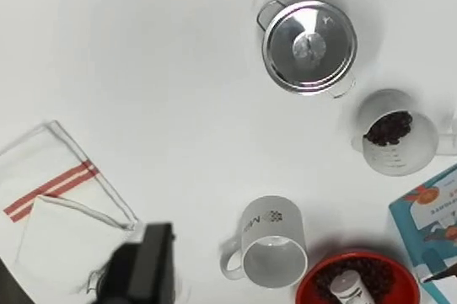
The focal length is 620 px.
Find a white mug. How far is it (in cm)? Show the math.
Position in the image: (269, 242)
Edge pixels: (258, 284), (280, 196)
Apparent size = √((280 − 258)² + (284 − 196)²) = 91 px
Physical size ≈ 12.0 cm
Depth = focal length × physical size ÷ apparent size = 620 × 12.0 ÷ 91 = 81.8 cm
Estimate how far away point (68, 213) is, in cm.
86.3
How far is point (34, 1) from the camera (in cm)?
73.2
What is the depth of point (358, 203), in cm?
83.5
